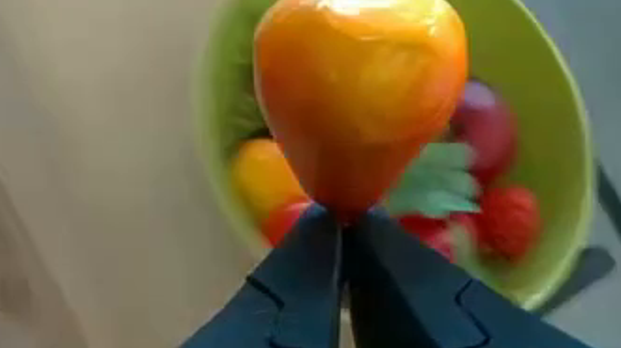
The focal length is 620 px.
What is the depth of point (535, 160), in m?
0.249
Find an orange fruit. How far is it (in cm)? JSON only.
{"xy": [360, 40], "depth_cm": 8.6}
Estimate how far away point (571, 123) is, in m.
0.241
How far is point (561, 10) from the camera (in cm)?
182.3
